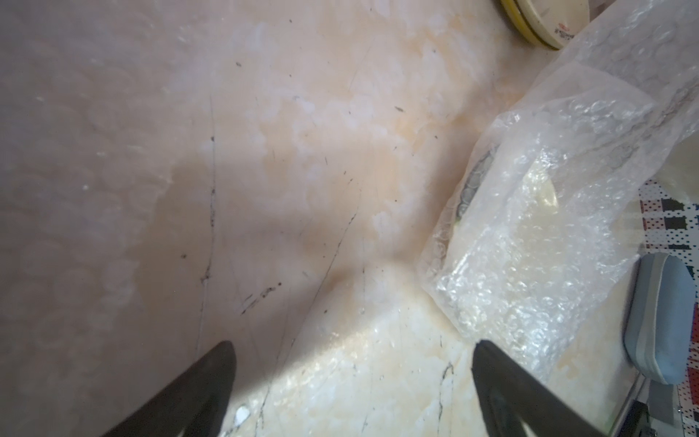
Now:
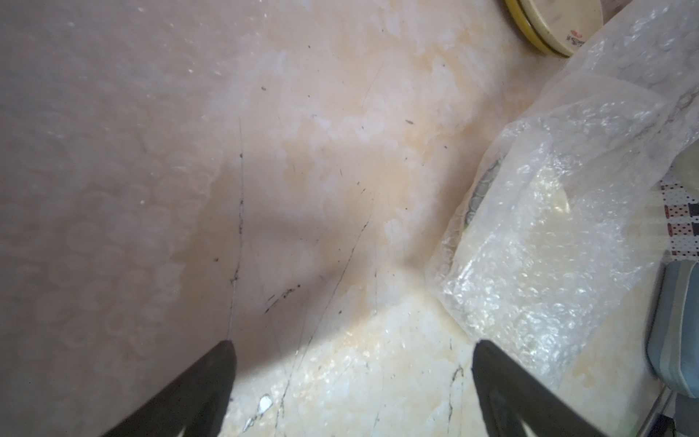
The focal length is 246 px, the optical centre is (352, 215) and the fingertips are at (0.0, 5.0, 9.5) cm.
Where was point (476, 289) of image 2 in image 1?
[469, 284]
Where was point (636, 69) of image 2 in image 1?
[628, 64]
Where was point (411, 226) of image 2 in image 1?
[401, 219]
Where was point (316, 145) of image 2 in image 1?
[299, 130]
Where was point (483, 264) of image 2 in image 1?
[476, 259]
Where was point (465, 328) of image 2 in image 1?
[457, 325]
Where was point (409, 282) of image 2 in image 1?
[398, 278]
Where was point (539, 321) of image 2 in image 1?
[528, 315]
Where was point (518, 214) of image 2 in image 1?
[509, 207]
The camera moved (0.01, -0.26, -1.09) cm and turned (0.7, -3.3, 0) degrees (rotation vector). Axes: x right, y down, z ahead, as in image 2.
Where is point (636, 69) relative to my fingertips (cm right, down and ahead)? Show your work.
In image 1: (628, 64)
Lens distortion: small
Corrected for the turn = (628, 64) rotated by (-0.7, 3.3, 0) degrees = (660, 58)
Parallax in x = 660 - 636 = 24 px
Pixels from centre = 660 - 352 = 308 px
Depth = (focal length · move right - pixels from centre · move ahead) / parallax = (246 · 0.01 - 308 · (-1.09)) / 24 = (2.46 - (-335.72)) / 24 = 338.18 / 24 = 14.1 cm
Right of the camera ≈ 16.4 cm
Down from the camera ≈ -7.9 cm
Offset = (right, down, depth) - fingertips = (16.4, -7.9, 14.1) - (0.0, 5.0, 9.5) = (16.4, -12.9, 4.6) cm
Would the fingertips close on that exact spot? no
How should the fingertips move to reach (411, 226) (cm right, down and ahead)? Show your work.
In image 1: (401, 219)
Lens distortion: small
Corrected for the turn = (401, 219) rotated by (-0.7, 3.3, 0) degrees = (416, 222)
Parallax in x = 416 - 411 = 5 px, too small to triangulate
Estimated depth ≈ 15.8 cm
Right of the camera = (x - centre x) · depth / focal length = (411 - 352) · 15.8 / 246 = 3.8 cm
Down from the camera = (y - centre y) · depth / focal length = (226 - 215) · 15.8 / 246 = 0.7 cm
Offset = (right, down, depth) - fingertips = (3.8, 0.7, 15.8) - (0.0, 5.0, 9.5) = (3.8, -4.3, 6.3) cm
Would the fingertips close on that exact spot? no
